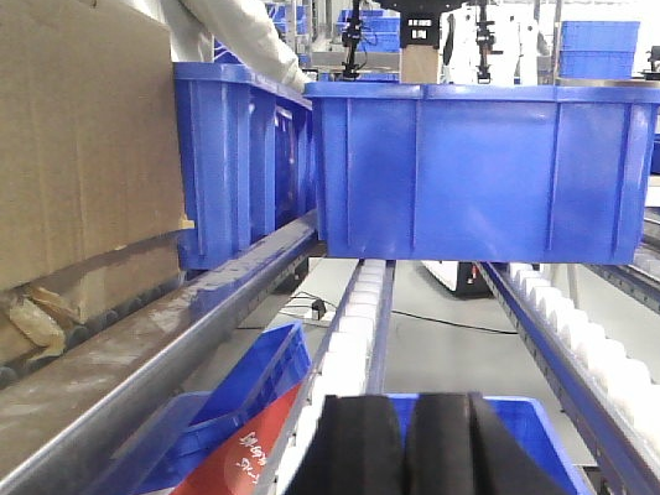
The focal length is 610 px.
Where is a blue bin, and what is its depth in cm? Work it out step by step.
Position in the image: (484, 165)
Endpoints: (316, 169), (646, 176)
Apparent span = √((646 - 316)² + (176 - 169)²) = 330 px
Real span ≈ 32.1 cm
Distance from the camera = focal length · real span / apparent span = 610 · 32.1 / 330 = 59.3 cm
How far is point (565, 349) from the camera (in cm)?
39.4
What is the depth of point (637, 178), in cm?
59.4
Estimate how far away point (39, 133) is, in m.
0.301
